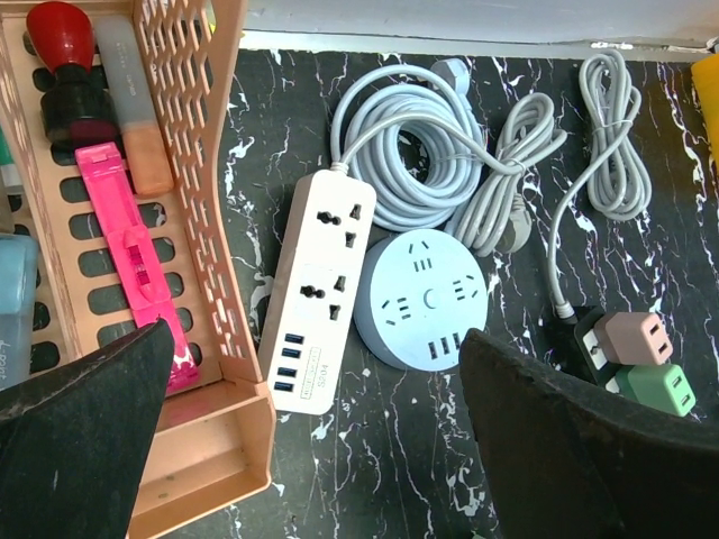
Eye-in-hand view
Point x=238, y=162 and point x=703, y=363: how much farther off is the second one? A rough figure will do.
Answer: 9 inches
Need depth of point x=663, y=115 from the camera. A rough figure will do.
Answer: 24 inches
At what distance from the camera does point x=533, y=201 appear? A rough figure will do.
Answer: 19 inches
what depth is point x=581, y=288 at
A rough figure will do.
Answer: 20 inches
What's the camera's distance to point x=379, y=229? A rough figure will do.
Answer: 15 inches
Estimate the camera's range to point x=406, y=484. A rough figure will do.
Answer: 15 inches
